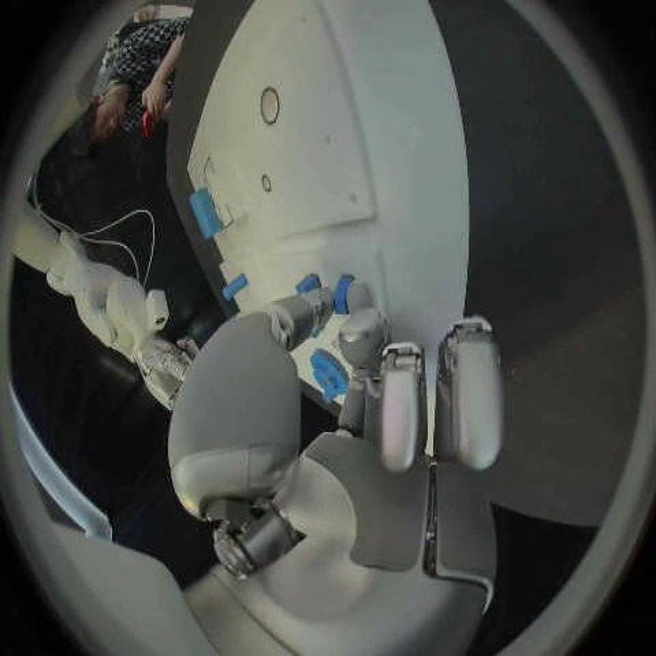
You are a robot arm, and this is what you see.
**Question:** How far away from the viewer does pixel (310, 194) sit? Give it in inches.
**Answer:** It's about 4.4 in away.

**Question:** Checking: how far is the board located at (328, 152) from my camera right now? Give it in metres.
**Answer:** Maybe 0.089 m.

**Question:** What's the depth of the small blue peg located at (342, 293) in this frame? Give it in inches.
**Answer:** Around 5.0 in.

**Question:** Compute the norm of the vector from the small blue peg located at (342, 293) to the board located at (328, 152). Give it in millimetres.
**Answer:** About 74 mm apart.

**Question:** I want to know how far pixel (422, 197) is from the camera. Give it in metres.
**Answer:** It's roughly 0.078 m from the lens.

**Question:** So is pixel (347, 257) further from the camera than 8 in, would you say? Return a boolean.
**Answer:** False

